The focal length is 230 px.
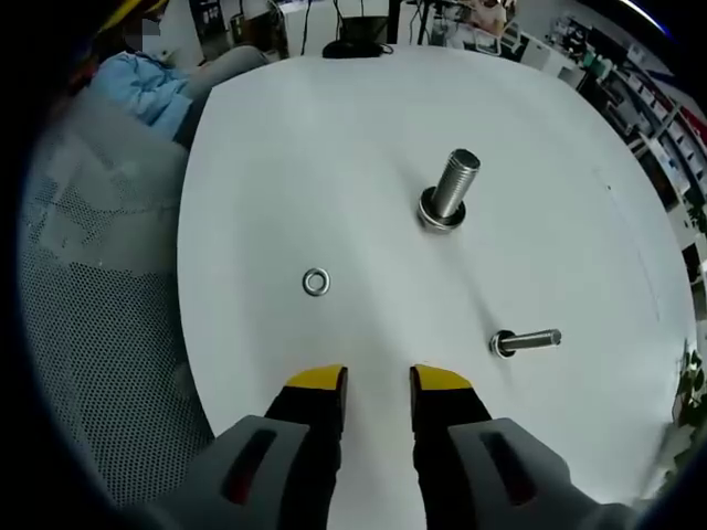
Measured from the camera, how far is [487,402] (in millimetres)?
128

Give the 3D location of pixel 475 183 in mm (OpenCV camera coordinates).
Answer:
(96, -74, 194)

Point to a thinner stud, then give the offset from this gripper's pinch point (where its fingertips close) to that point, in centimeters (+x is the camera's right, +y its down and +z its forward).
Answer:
(528,341), offset (7.6, -1.1, -2.3)

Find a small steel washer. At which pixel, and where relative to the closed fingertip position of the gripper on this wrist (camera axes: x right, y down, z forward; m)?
(316, 282), offset (-0.050, -0.043, 0.028)

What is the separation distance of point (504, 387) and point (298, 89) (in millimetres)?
410

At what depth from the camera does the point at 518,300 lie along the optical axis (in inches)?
6.11

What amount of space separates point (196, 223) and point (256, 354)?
137mm

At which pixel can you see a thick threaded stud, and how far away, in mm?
(452, 190), 134 mm

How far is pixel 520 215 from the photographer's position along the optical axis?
184 mm

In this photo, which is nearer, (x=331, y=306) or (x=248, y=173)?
(x=331, y=306)

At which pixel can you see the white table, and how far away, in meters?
(276, 165), 0.195 meters

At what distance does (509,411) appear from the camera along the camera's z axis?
124 millimetres

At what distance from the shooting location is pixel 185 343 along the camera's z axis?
135 millimetres

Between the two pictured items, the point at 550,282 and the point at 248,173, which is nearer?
the point at 550,282

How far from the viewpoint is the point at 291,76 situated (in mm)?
273

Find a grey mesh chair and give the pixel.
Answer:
(99, 331)

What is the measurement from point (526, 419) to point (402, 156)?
9.97 inches

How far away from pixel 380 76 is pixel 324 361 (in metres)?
0.372

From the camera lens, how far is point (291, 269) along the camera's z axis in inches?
6.24

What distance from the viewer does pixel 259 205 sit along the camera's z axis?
0.177 m

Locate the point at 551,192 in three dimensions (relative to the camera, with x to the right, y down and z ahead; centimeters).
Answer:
(20.6, -8.1, 20.1)

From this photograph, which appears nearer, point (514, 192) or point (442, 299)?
point (442, 299)
